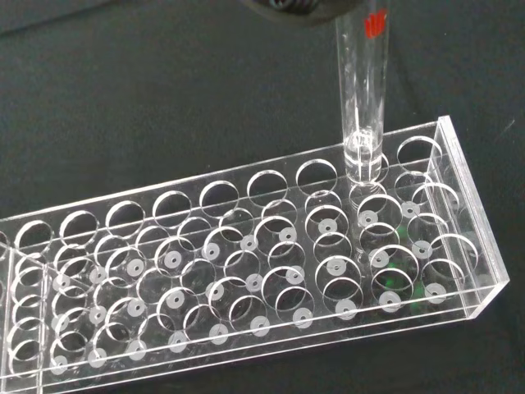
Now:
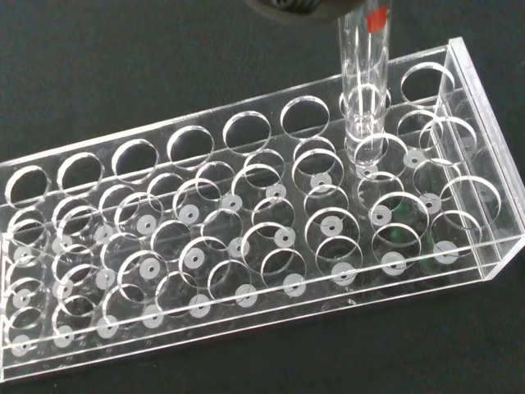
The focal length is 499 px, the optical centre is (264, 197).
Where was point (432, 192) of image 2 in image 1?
[424, 239]
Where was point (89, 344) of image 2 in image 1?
[120, 366]
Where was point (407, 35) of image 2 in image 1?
[405, 99]
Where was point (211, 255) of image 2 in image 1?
[230, 289]
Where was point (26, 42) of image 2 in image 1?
[67, 91]
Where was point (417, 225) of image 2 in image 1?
[411, 270]
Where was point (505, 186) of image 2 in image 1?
[481, 243]
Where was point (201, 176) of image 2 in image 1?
[225, 221]
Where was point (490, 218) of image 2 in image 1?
[472, 267]
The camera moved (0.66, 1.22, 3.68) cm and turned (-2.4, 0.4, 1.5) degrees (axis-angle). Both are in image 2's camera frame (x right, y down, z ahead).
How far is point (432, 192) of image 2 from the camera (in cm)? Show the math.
In image 1: (424, 239)
Lens distortion: small
Without the rotation = (424, 239) rotated by (2.4, -0.4, -1.5) degrees = (421, 214)
Shift in y = 214 - 192 = 22 px
Pixels from centre = 214 - 197 = 17 px
Depth = (focal length * move down - pixels from centre * move ahead) / shift = (499 * 1.22 - 17 * 3.68) / 22 = (608.78 - 62.56) / 22 = 546.22 / 22 = 24.8 cm
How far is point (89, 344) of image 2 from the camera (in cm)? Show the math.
In image 1: (120, 366)
Lens distortion: small
Without the rotation = (120, 366) rotated by (2.4, -0.4, -1.5) degrees = (122, 347)
Shift in x = 122 - 89 = 33 px
Pixels from centre = 122 - 264 = -142 px
Depth = (focal length * move right - pixels from centre * move ahead) / shift = (499 * 0.66 - (-142) * 3.68) / 33 = (329.34 - (-522.56)) / 33 = 851.9 / 33 = 25.8 cm
